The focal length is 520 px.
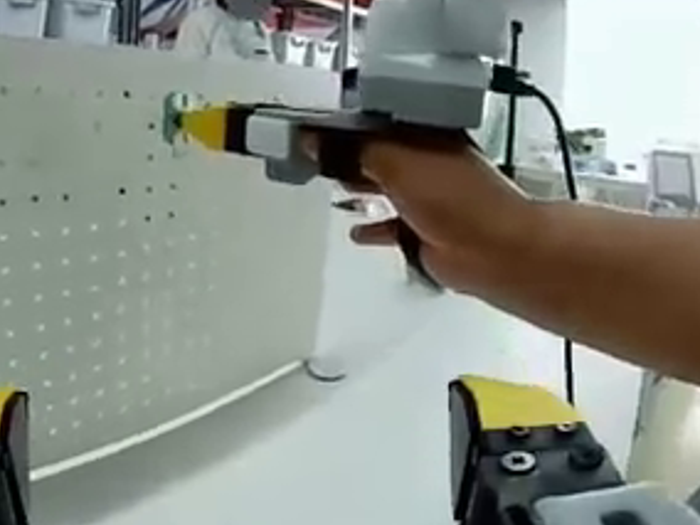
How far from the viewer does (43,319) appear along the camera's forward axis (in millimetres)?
349

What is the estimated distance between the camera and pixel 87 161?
34.5 centimetres

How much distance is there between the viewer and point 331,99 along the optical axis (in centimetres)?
58.3

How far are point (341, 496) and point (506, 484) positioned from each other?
40.6 cm

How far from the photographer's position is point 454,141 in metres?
0.254

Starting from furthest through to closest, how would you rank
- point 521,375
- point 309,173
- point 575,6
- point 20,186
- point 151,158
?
point 575,6, point 521,375, point 151,158, point 20,186, point 309,173

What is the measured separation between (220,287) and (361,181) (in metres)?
0.277

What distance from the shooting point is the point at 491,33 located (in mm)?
222

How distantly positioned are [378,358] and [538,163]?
2995 mm

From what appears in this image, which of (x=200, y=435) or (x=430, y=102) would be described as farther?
(x=200, y=435)

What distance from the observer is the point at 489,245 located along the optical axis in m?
0.243

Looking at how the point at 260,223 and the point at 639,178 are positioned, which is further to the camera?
the point at 639,178

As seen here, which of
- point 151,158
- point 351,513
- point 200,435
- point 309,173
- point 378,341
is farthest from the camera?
point 378,341

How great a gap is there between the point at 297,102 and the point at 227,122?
269mm

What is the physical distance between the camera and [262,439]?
1.684ft

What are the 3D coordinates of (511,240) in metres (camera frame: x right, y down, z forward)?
(0.077, -0.008, 0.240)

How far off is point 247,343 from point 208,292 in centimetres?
10.2

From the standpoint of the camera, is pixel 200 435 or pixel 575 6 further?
pixel 575 6

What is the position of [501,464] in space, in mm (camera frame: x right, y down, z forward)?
(29, 37, 87)

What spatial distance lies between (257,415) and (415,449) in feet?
0.569

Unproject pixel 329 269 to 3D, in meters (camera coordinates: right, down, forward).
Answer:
(-0.042, 0.015, 1.062)

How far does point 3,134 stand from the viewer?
0.282 m

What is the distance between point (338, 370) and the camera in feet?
2.188
